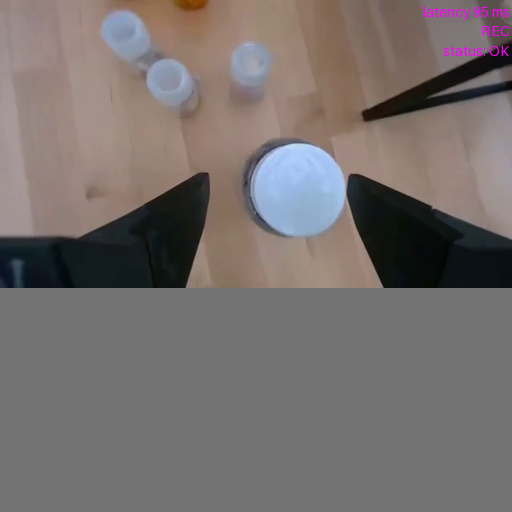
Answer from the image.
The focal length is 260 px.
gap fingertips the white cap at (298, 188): 30 mm
